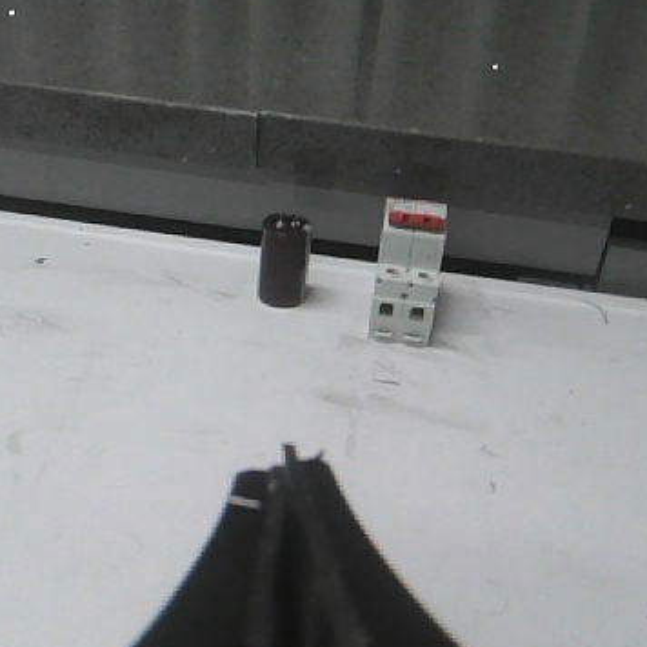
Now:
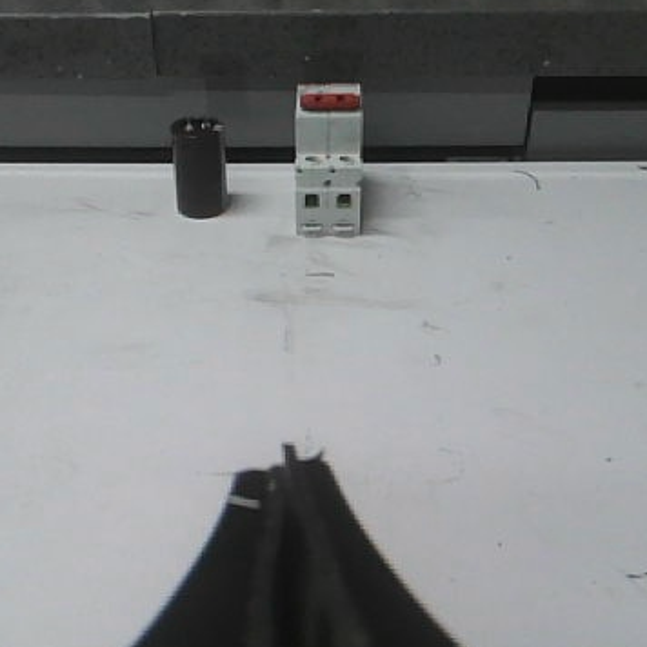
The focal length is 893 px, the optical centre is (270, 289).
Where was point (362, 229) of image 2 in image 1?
[431, 341]
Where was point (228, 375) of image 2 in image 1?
hidden
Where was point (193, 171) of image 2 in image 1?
[278, 264]
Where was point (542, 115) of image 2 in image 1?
[617, 251]
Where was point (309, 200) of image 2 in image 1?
[384, 308]
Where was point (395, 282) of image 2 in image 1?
[458, 400]
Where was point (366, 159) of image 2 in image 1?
[442, 271]
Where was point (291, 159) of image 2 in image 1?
[371, 260]
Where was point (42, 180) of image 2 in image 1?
[134, 249]
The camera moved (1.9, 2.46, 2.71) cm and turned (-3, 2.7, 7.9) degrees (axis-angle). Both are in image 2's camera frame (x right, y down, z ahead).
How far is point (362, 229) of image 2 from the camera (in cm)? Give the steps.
In image 1: (431, 341)
Lens distortion: small
Without the rotation = (431, 341) rotated by (3, -2.7, -7.9) degrees = (390, 275)
Parallax in y = 275 - 229 = 46 px
Pixels from centre = 275 - 289 = -14 px
Depth = (focal length * move down - pixels from centre * move ahead) / parallax = (893 * 2.46 - (-14) * 2.71) / 46 = (2196.78 - (-37.94)) / 46 = 2234.72 / 46 = 48.6 cm
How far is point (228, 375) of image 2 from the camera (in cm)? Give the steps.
In image 1: hidden, so can't triangulate
Depth by eye ~ 39.3 cm
